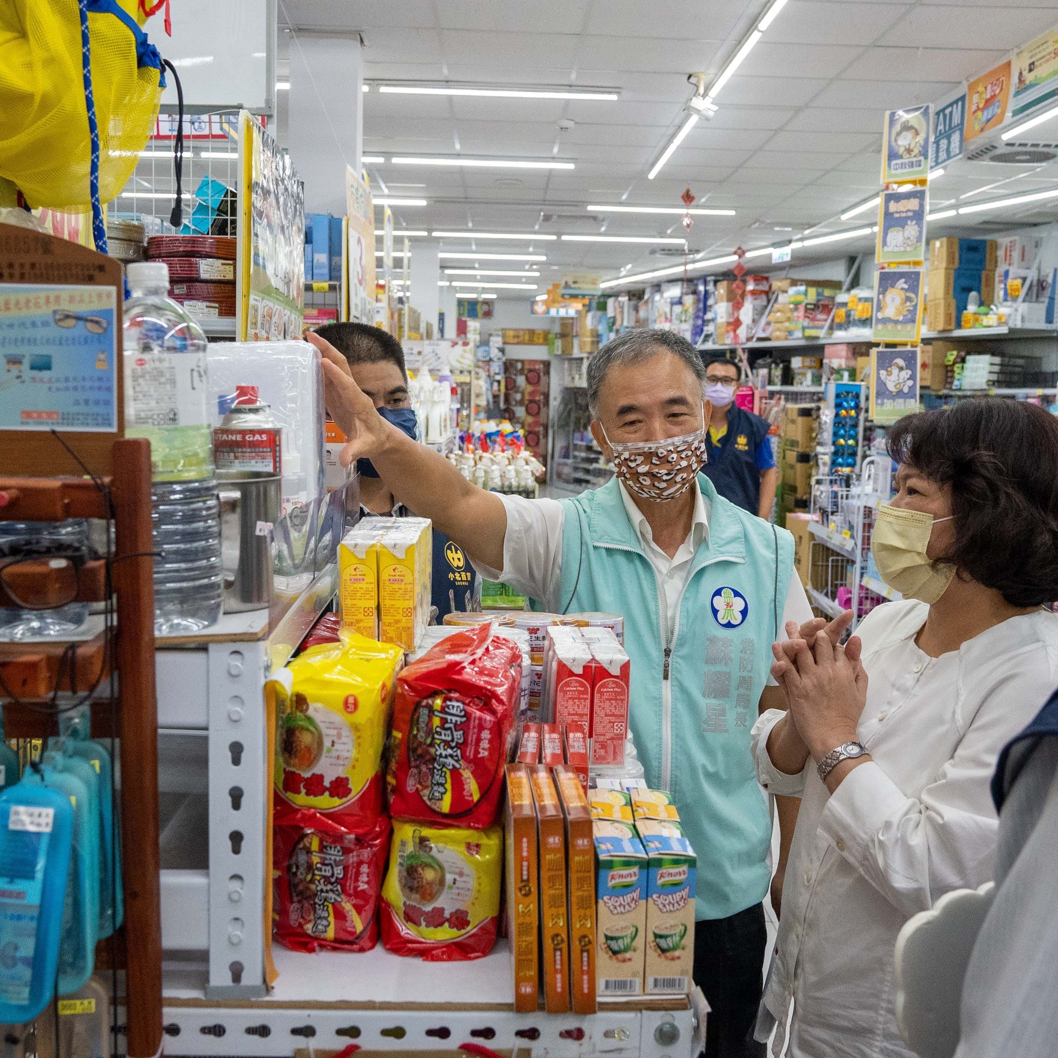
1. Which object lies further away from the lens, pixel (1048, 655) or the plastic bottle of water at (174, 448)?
pixel (1048, 655)
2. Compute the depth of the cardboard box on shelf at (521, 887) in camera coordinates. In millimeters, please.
roughly 951 mm
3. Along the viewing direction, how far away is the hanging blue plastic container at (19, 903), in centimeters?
roughly 80.1 cm
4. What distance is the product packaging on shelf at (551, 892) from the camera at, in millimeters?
roughly 947 mm
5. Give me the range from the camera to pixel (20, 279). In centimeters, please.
roughly 86.3 cm
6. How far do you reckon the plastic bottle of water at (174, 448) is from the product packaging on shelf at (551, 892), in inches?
roughly 18.5 in
